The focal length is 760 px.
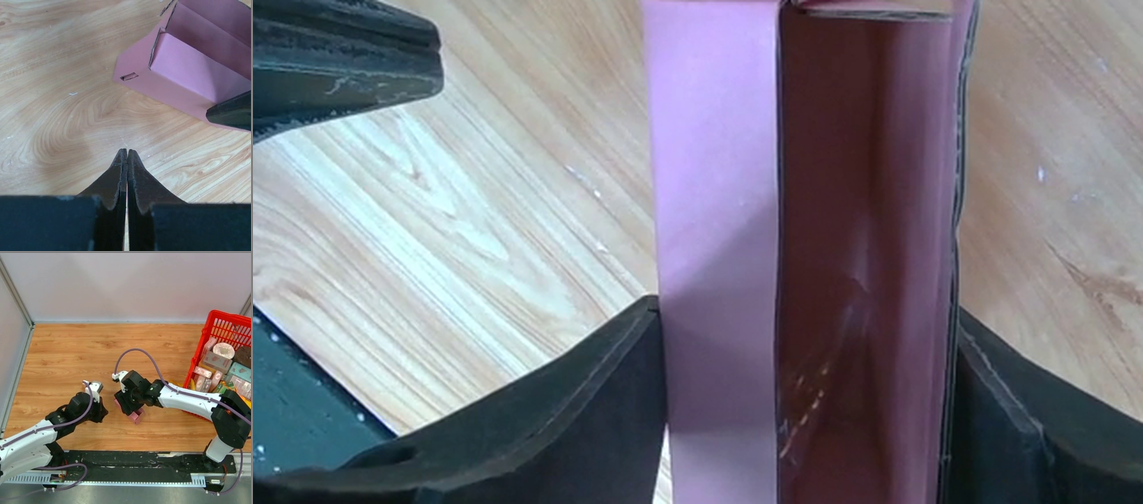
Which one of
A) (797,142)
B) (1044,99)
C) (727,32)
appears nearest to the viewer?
(727,32)

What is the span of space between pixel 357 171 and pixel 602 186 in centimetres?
7.7

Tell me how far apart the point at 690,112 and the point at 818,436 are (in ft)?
0.237

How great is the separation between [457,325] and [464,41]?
0.287 feet

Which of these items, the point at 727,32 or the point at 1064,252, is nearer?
the point at 727,32

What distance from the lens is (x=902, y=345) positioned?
0.128 meters

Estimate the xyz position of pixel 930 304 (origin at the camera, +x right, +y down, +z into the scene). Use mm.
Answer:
(36, 8, 113)

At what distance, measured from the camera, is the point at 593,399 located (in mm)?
96

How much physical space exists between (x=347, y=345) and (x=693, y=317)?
17.5cm

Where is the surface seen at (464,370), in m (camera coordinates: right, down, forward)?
(-0.072, 0.037, 0.252)

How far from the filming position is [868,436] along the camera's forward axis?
0.149 meters

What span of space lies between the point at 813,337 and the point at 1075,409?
2.68 inches

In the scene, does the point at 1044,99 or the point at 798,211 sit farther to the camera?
the point at 1044,99

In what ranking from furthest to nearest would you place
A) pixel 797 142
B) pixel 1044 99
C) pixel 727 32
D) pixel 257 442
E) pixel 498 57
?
pixel 257 442 → pixel 498 57 → pixel 1044 99 → pixel 797 142 → pixel 727 32

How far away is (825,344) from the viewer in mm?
150

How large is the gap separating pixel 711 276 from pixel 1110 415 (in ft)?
0.207

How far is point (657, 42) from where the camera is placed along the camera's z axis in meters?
0.116

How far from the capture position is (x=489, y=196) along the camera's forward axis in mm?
227

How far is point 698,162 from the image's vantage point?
119 mm

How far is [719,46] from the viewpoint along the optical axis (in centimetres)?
11.1

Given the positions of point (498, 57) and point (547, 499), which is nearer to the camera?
point (547, 499)

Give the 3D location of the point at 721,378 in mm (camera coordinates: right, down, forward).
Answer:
(4, 21, 129)

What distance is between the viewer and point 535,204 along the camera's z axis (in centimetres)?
22.4
